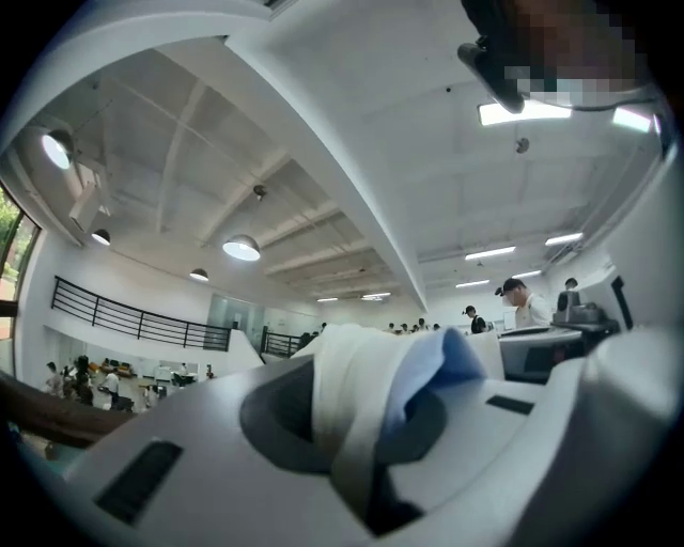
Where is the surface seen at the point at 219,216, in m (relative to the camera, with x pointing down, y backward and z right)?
(-1.362, -3.180, -2.926)

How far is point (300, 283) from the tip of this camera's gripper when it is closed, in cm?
641.2

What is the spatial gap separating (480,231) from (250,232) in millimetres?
6333

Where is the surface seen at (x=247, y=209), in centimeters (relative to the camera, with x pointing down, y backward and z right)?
(-144.8, -322.4, -216.3)

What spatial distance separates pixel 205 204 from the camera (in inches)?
110.55

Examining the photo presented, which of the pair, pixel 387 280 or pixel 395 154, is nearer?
pixel 395 154

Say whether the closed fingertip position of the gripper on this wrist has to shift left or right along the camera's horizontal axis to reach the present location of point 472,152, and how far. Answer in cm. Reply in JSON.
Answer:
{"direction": "right", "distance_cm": 212.4}

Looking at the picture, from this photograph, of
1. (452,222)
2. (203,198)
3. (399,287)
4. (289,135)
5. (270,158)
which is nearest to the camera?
(289,135)

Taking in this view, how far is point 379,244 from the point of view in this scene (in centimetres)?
168.6

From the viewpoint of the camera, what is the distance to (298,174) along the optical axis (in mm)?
2573

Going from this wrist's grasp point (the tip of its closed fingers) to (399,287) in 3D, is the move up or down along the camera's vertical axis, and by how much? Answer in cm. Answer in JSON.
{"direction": "down", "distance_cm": 50.4}

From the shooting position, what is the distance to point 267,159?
2137 mm

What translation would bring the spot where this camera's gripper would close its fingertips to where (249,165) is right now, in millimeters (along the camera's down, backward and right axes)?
(-1877, -2076, -1567)

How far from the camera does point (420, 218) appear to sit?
136.92 inches

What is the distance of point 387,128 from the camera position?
5.853 ft

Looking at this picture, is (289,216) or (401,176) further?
(289,216)

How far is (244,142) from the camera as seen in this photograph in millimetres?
1809

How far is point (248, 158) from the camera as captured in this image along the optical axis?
2081 millimetres

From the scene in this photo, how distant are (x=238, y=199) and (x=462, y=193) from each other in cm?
448.9

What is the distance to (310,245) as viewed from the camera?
462.8cm

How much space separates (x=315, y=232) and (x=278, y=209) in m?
1.099

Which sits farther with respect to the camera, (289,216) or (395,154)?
(289,216)

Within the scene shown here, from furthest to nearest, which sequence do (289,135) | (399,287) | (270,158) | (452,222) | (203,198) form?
1. (399,287)
2. (452,222)
3. (203,198)
4. (270,158)
5. (289,135)

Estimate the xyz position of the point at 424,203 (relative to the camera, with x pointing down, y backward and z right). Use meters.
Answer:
(-1.488, -3.052, 1.753)

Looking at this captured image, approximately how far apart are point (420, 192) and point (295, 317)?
5.794 m

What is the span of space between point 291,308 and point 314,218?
405.1cm

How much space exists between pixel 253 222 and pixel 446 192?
4.428 metres
